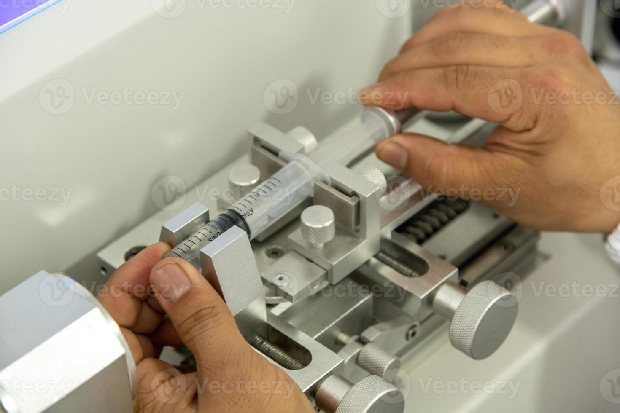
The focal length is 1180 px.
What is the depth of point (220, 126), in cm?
54.3
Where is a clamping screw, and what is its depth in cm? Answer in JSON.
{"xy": [318, 225], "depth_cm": 48.4}
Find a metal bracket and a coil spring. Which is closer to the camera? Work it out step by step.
Metal bracket: at (346, 218), depth ≈ 50.0 cm
Coil spring: at (432, 219), depth ≈ 55.7 cm
Compare the depths: 50.0 < 55.7
Closer: metal bracket
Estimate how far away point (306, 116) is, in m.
0.584
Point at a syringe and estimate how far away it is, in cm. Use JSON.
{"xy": [294, 181], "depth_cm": 50.5}
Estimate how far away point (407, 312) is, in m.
0.510
